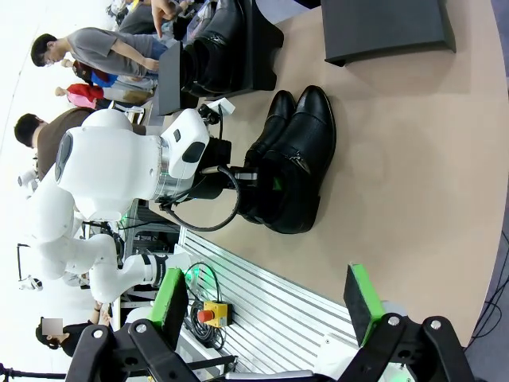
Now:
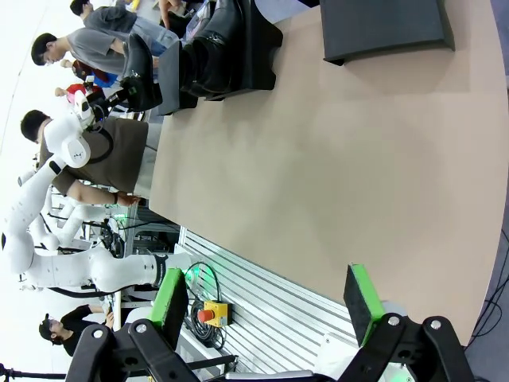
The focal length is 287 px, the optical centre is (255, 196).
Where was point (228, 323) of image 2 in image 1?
[228, 323]
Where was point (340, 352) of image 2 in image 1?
[340, 352]
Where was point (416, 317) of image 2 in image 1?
[416, 318]
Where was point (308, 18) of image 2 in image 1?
[309, 19]
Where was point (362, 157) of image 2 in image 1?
[362, 158]
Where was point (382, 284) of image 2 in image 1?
[382, 285]
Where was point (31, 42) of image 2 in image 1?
[31, 43]
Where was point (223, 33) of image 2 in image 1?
[224, 33]
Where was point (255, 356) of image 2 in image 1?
[255, 356]
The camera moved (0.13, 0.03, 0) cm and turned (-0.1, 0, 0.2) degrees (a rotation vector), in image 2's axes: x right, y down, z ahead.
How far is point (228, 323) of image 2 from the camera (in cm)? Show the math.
In image 1: (228, 323)
Lens distortion: too large to triangulate
Estimated depth ~ 88.1 cm
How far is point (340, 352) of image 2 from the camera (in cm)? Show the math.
In image 1: (340, 352)
Lens distortion: too large to triangulate
Estimated depth ~ 53.8 cm
